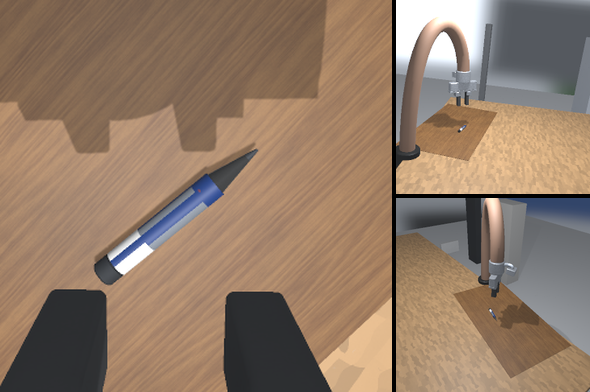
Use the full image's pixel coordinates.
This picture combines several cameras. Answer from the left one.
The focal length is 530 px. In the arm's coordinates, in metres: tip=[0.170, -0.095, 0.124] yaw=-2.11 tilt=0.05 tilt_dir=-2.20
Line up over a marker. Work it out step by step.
Marker: at (168, 220)
Going straight down, the gripper lands at: (152, 203)
Gap right in the picture ≈ 0.006 m
Gap up in the picture ≈ -0.004 m
Picture right, in the arm's axes = (cos(yaw), sin(yaw)) = (cos(-2.11), sin(-2.11)) = (-0.513, -0.858)
Picture up, in the arm's axes = (-sin(yaw), cos(yaw)) = (0.858, -0.513)
Move = gap right × picture right + gap up × picture up = 0.006 × (-0.513, -0.858) + (-0.004) × (0.858, -0.513) = (-0.007, -0.003) m
Goal = tip + move = (0.170, -0.095) + (-0.007, -0.003) = (0.163, -0.098) m
Length of the move = √((-0.007)² + (-0.003)²) = 0.008 m
Lined up before moving (within 0.02 m)? 0.008 < 0.02, so yes
